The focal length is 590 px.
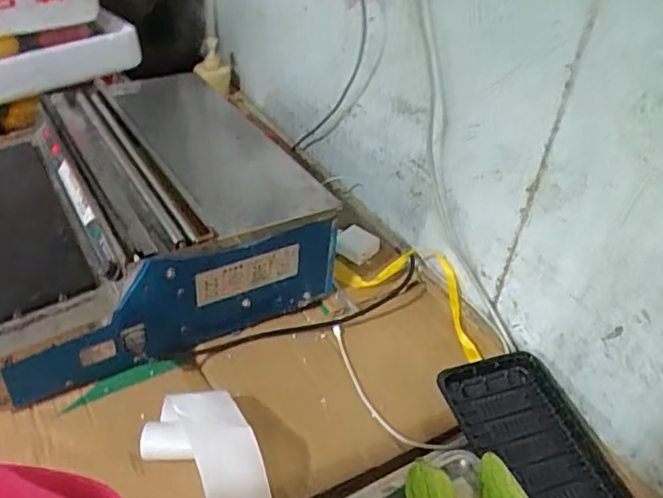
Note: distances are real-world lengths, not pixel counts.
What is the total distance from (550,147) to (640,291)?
7.02 inches

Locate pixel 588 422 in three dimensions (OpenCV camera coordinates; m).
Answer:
(0.298, 0.201, 0.702)

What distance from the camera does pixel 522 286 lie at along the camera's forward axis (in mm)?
749

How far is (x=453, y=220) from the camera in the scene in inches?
32.44

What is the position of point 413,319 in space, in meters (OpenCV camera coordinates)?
(0.114, 0.098, 0.825)

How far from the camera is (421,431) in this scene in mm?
723

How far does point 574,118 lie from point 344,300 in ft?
1.204

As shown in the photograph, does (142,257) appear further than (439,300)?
No

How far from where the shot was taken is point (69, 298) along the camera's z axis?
629 millimetres

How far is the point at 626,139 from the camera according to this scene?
584mm

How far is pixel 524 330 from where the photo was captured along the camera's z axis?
0.760 meters

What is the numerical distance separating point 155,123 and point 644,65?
2.015ft

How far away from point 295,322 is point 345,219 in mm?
240

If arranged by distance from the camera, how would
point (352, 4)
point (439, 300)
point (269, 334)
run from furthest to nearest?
point (352, 4) → point (439, 300) → point (269, 334)

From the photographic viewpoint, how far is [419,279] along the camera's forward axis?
86.4 cm

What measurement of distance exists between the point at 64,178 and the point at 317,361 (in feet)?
1.382

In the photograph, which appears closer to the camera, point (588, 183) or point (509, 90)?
point (588, 183)

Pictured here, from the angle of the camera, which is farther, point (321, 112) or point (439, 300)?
point (321, 112)

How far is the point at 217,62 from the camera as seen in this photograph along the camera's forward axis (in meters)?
1.240

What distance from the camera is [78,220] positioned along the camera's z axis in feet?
2.426

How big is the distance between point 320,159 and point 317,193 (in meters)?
0.342

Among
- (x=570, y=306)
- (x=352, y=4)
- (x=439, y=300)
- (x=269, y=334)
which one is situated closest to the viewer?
(x=570, y=306)

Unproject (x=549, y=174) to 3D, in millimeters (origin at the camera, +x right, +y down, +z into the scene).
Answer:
(242, -83, 669)
